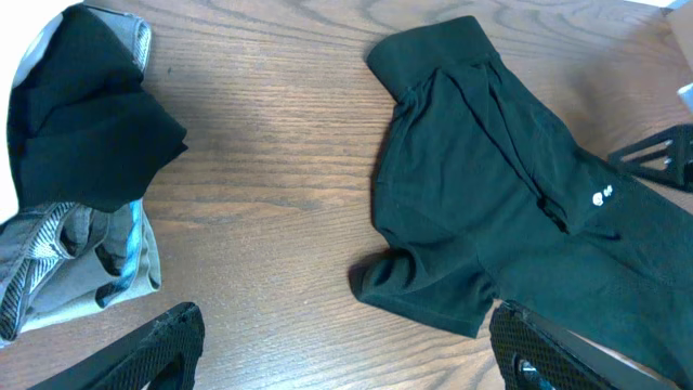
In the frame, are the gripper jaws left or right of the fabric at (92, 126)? right
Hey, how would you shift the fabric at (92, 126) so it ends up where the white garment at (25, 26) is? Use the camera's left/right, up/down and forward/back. left: 0.9 in / up: 2.0 in / back: 0.8 in
